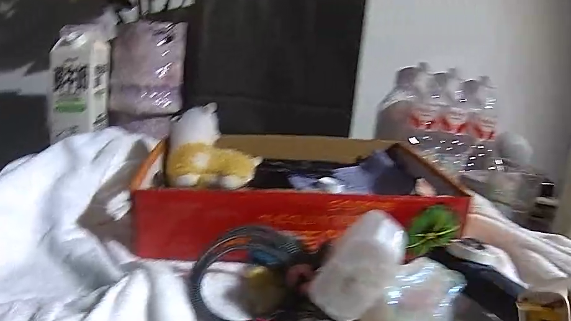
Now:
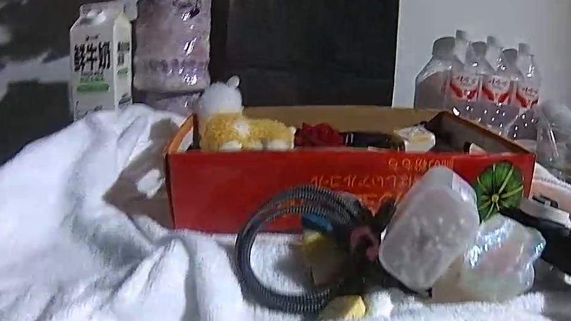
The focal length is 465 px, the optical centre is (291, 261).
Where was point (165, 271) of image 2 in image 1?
[129, 297]
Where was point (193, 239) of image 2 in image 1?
[154, 269]
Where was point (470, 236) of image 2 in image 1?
[391, 278]
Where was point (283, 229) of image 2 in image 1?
[235, 259]
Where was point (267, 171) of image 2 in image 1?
[222, 208]
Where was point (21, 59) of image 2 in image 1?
[3, 70]
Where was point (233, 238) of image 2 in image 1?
[190, 266]
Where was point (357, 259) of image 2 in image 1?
[293, 293]
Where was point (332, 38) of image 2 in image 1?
[297, 69]
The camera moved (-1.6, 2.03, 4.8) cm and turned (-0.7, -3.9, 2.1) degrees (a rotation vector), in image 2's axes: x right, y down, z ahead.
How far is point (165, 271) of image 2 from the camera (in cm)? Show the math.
Same point in image 1: (129, 297)
Lens distortion: too large to triangulate
Estimated depth ≈ 27.4 cm
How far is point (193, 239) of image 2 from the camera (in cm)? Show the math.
Same point in image 1: (154, 269)
Lens distortion: small
With the camera's turn undone = (154, 269) rotated by (0.7, 3.9, -2.1) degrees = (188, 268)
Parallax in y = 268 - 239 = 29 px
Pixels from centre = 268 - 261 = 7 px
Depth = (focal length · move down - pixels from centre · move ahead) / parallax = (465 · 2.03 - 7 · 4.8) / 29 = (943.95 - 33.6) / 29 = 910.35 / 29 = 31.4 cm
